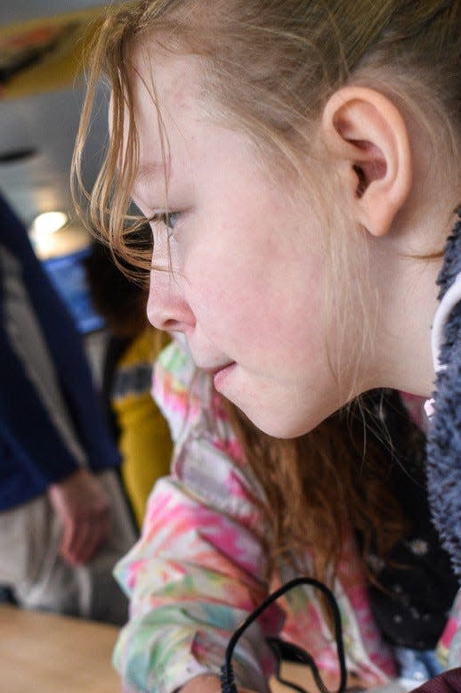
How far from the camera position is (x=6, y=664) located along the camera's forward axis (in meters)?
1.36

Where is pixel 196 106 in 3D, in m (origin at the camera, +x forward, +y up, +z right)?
(0.60, 0.13, -0.02)

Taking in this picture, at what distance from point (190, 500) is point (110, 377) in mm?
1731

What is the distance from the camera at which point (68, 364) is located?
216cm

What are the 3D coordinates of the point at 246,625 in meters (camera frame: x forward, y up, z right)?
(0.69, -0.18, 0.01)

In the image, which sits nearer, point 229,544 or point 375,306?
point 375,306

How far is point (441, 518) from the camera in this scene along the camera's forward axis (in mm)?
471

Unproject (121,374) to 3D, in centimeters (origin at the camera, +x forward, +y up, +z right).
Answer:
(258, -7, -26)

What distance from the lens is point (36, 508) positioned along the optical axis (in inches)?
80.6

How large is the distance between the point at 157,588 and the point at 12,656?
61 centimetres

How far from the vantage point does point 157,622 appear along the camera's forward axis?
2.69 ft

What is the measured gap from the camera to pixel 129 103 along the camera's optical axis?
0.63m

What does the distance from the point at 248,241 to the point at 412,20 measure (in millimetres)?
138

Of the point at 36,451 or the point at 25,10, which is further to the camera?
the point at 25,10

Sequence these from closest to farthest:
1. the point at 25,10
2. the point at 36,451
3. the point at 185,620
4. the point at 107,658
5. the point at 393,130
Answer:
the point at 393,130, the point at 185,620, the point at 107,658, the point at 36,451, the point at 25,10

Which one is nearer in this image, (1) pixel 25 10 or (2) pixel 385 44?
(2) pixel 385 44

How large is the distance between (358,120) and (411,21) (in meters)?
0.06

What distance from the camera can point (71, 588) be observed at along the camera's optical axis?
2105 millimetres

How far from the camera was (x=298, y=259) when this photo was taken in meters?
0.58

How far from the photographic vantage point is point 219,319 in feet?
2.00

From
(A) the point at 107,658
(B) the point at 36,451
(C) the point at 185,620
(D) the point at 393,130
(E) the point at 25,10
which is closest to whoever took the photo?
(D) the point at 393,130

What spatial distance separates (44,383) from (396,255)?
5.24 feet

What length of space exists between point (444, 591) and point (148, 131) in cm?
45
